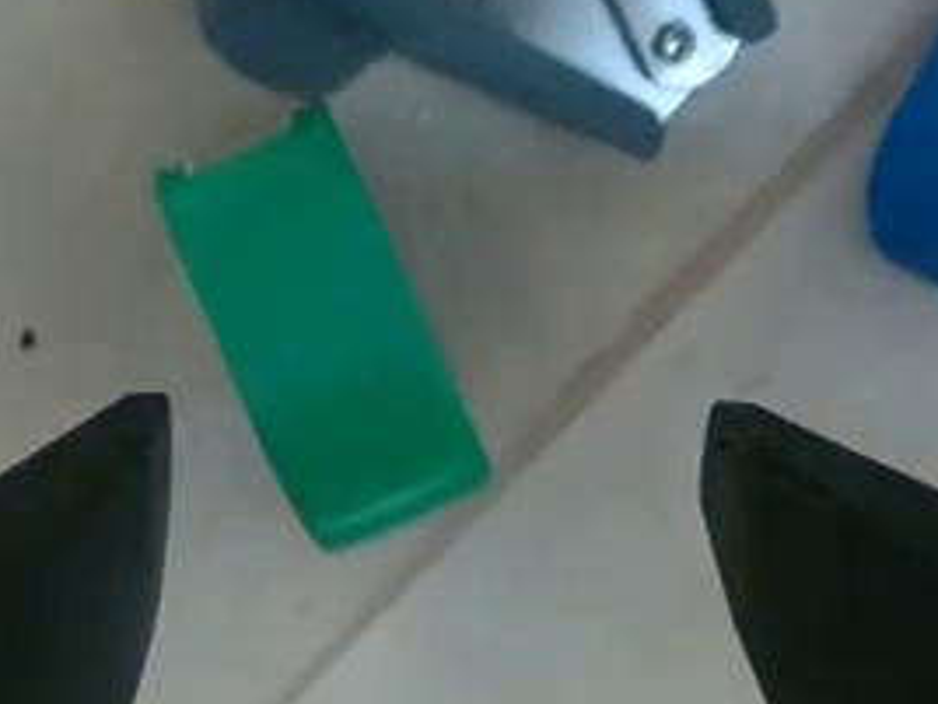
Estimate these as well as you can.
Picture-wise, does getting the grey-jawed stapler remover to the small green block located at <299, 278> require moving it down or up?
down
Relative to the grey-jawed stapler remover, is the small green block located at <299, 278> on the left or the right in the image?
left
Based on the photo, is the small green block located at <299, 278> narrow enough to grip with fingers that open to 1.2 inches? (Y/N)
Y
